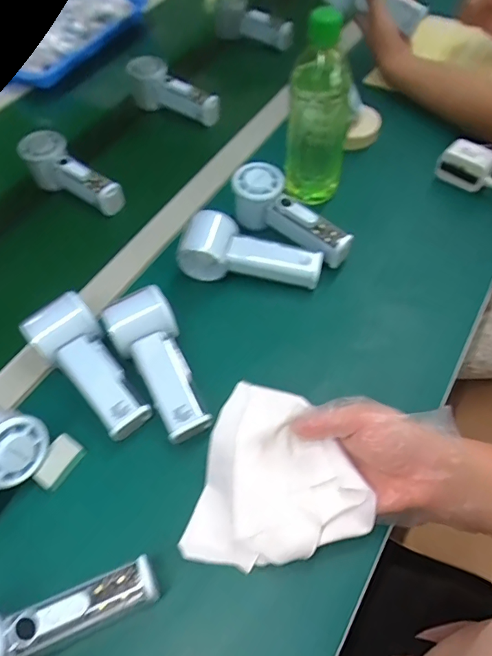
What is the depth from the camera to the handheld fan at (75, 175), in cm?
60.5
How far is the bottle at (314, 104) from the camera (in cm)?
52.0
